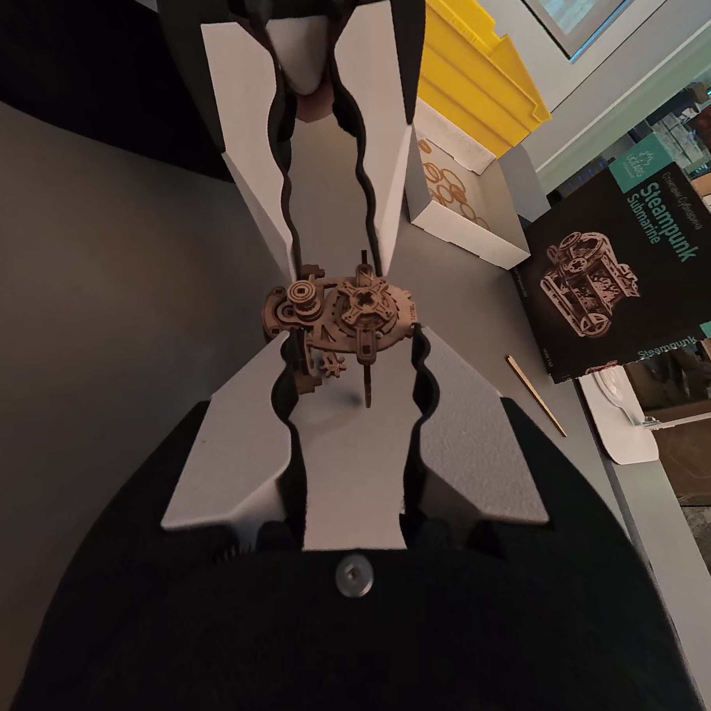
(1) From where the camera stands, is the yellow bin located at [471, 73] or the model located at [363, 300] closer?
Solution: The model
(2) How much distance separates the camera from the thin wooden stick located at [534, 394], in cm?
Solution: 33 cm
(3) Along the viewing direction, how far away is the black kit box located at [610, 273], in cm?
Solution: 32 cm
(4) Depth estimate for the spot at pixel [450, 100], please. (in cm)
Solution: 39 cm
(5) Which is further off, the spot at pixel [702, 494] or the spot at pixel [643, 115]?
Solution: The spot at pixel [643, 115]
